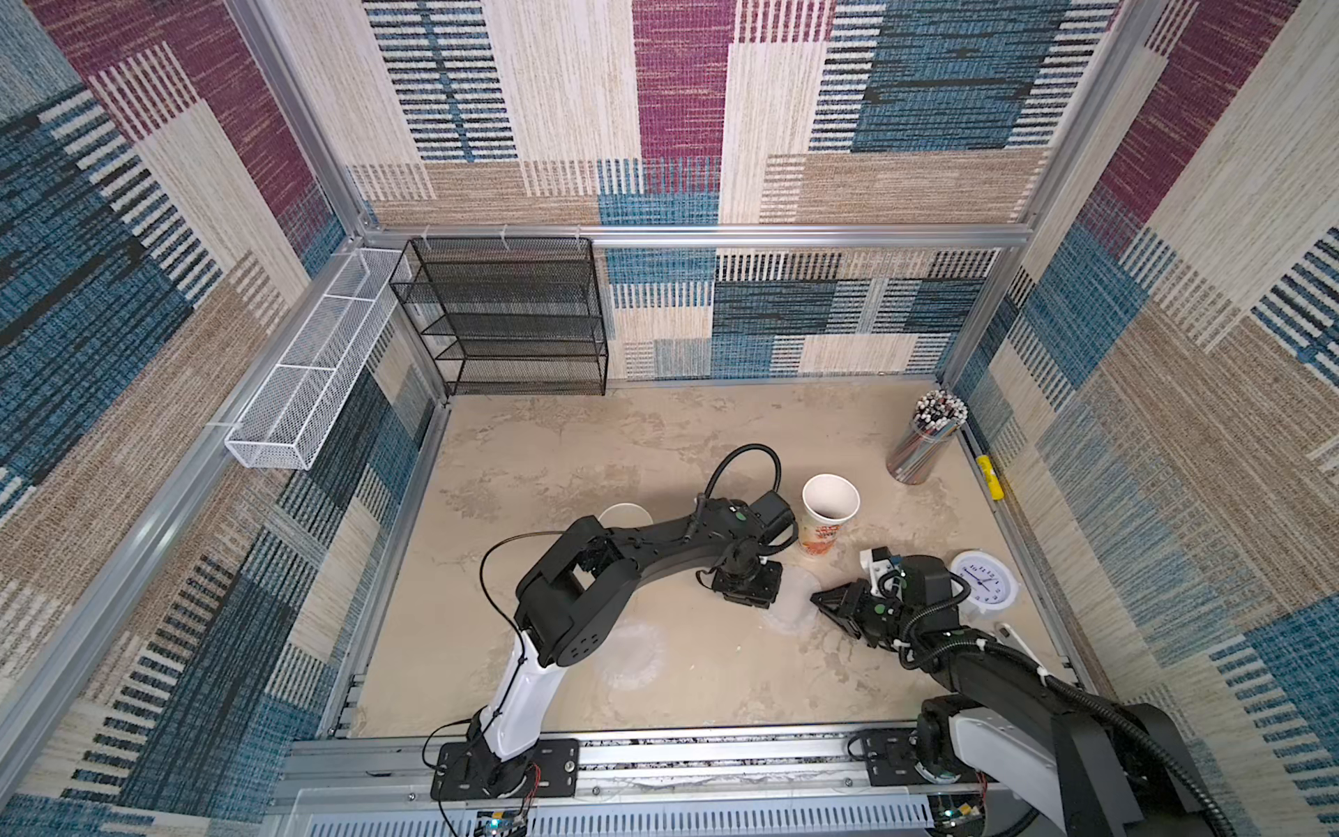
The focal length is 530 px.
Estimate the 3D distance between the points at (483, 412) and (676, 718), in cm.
75.5
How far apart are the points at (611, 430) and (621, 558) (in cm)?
64.1
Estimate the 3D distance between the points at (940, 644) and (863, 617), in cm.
14.5
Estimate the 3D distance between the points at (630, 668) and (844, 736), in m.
0.34
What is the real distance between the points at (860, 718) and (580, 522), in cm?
56.2
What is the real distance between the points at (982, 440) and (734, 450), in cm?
65.9
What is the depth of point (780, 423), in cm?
117.4
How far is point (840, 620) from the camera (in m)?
0.80
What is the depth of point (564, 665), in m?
0.52
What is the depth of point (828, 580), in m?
0.93
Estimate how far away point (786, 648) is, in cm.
85.7
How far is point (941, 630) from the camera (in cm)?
69.1
